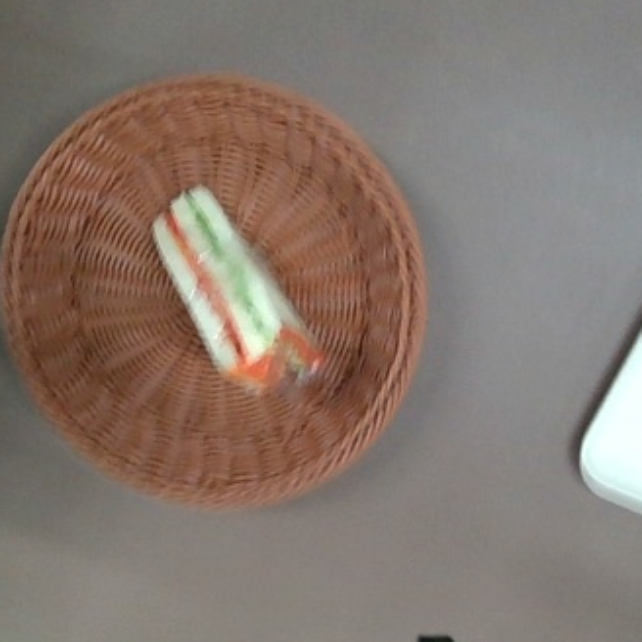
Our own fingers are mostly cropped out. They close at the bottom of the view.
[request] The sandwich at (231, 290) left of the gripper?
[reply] yep
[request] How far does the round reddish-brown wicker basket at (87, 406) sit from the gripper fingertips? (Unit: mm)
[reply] 432 millimeters
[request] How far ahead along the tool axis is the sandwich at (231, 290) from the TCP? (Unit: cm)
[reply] 31.6 centimeters
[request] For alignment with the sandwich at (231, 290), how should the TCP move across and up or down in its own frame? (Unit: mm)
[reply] left by 26 millimeters / up by 66 millimeters
